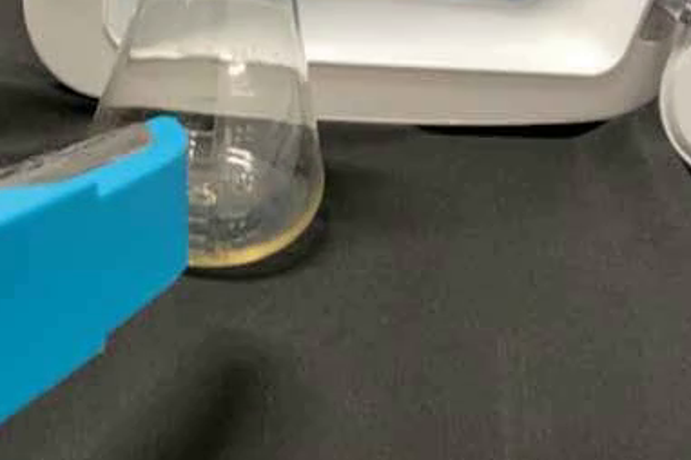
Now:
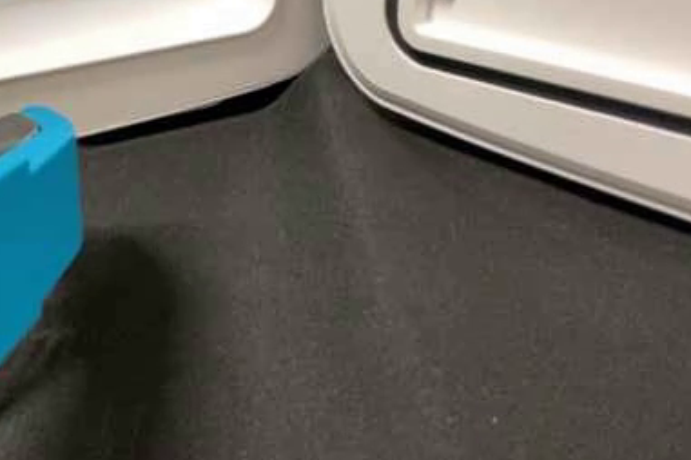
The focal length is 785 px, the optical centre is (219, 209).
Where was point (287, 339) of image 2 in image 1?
[636, 331]
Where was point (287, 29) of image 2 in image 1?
[620, 81]
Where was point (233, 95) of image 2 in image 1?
[557, 123]
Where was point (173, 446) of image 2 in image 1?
[561, 383]
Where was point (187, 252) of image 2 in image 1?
[539, 245]
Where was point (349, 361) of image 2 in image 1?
[689, 360]
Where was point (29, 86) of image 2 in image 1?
[409, 79]
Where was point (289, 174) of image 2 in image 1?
[613, 203]
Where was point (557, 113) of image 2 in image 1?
out of view
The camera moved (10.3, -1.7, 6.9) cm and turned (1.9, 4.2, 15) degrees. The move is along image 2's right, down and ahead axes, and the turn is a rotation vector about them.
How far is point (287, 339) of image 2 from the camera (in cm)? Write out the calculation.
In image 1: (636, 331)
Lens distortion: small
Corrected for the turn = (636, 331) rotated by (-1.9, -4.2, -15) degrees = (586, 251)
Disparity in x = 586 - 287 = 299 px
Pixels from centre = 586 - 219 = 367 px
Depth = (focal length * move right - pixels from centre * move ahead) / disparity = (785 * 10.3 - 367 * 6.9) / 299 = (8085.5 - 2532.3) / 299 = 5553.2 / 299 = 18.6 cm
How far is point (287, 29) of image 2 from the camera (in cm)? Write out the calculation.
In image 1: (620, 81)
Lens distortion: small
Corrected for the turn = (620, 81) rotated by (-1.9, -4.2, -15) degrees = (507, 23)
Disparity in x = 507 - 287 = 220 px
Pixels from centre = 507 - 219 = 288 px
Depth = (focal length * move right - pixels from centre * move ahead) / disparity = (785 * 10.3 - 288 * 6.9) / 220 = (8085.5 - 1987.2) / 220 = 6098.3 / 220 = 27.7 cm
